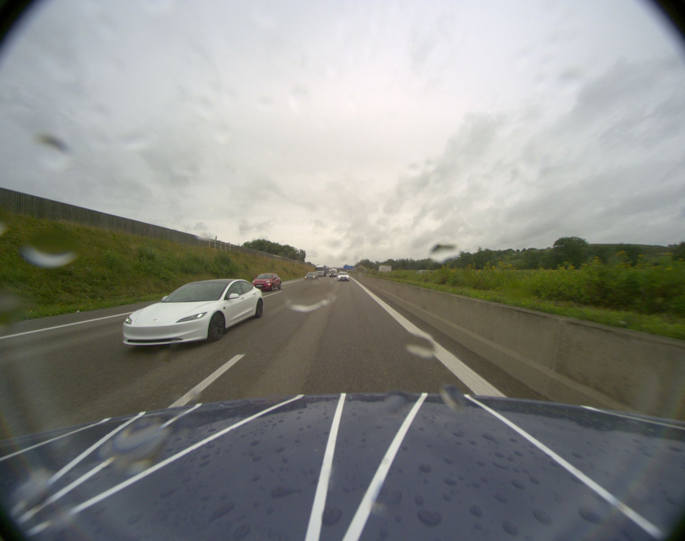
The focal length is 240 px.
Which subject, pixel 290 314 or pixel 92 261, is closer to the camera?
pixel 290 314

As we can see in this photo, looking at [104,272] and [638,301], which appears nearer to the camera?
[638,301]

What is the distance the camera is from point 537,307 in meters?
4.91

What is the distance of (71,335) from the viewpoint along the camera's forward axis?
282 inches

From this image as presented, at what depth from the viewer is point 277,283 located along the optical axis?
73.2ft

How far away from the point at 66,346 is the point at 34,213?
2254 cm

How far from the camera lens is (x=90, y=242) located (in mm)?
20969

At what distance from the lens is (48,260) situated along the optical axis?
52.1ft

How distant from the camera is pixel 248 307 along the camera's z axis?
749 cm

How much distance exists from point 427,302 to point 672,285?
4396 millimetres

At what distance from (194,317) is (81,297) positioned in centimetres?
1591

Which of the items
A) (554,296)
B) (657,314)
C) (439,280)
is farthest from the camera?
(439,280)

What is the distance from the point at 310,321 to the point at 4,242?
21579 mm

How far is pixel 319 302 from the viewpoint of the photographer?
13.2 m

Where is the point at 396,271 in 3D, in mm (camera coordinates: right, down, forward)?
(4735, -110, 21604)

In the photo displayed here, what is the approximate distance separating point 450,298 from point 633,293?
3.09m

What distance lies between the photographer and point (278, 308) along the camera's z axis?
1117 centimetres

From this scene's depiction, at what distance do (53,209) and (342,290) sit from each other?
85.7 feet

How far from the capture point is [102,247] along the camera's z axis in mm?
21268

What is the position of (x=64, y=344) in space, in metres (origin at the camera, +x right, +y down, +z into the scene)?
(-7.28, 1.86, 6.26)

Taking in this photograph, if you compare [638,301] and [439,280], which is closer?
[638,301]

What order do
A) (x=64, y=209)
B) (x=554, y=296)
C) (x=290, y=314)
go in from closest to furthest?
(x=554, y=296), (x=290, y=314), (x=64, y=209)

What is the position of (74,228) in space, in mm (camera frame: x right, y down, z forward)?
(-23446, -3846, 20935)
